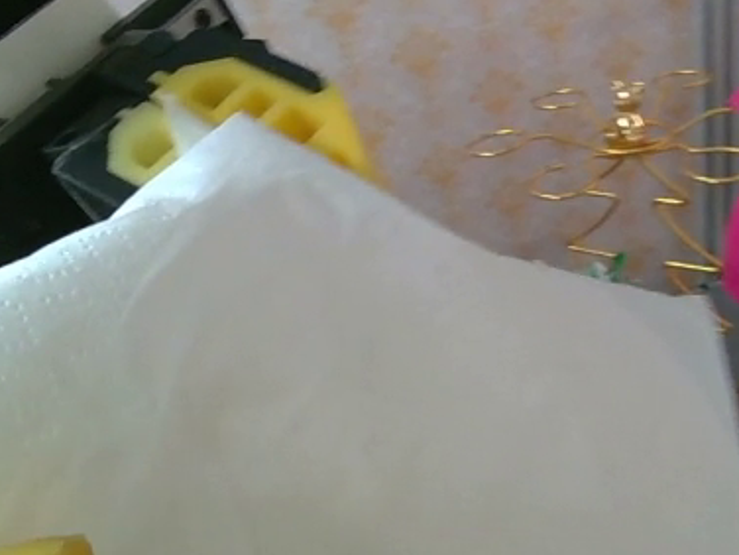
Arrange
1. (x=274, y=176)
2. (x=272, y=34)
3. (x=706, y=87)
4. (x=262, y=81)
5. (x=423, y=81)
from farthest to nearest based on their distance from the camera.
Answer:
1. (x=706, y=87)
2. (x=423, y=81)
3. (x=272, y=34)
4. (x=262, y=81)
5. (x=274, y=176)

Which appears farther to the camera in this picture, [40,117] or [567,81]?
[567,81]

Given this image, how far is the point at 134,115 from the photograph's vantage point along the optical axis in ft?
0.572

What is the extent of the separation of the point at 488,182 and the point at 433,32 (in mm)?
176

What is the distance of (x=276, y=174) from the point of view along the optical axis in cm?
14.4

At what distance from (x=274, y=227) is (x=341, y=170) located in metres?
0.021

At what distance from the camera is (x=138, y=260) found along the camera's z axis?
125 millimetres

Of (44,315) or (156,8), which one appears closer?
(44,315)

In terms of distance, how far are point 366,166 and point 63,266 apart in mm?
65

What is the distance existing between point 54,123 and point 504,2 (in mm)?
663

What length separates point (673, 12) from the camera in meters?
0.802

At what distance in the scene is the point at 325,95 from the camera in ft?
0.570

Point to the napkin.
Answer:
(384,489)

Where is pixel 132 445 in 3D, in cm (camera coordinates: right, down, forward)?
(-3.4, 2.4, 11.3)

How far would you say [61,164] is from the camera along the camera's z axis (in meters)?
0.167

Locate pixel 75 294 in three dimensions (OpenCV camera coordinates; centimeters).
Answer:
(-4.4, 0.3, 11.9)

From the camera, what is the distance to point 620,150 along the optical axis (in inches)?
23.30

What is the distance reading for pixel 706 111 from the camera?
851 millimetres
